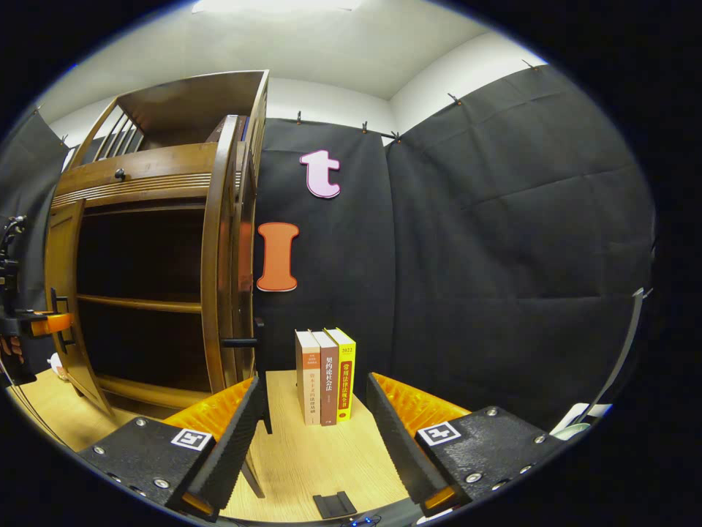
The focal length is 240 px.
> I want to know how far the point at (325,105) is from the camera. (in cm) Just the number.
133.0
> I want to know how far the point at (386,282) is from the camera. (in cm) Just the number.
114.8
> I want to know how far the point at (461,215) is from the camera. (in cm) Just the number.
86.6
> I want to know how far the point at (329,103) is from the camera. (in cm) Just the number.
135.1
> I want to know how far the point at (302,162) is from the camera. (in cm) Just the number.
105.2
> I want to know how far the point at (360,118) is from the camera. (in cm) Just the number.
143.4
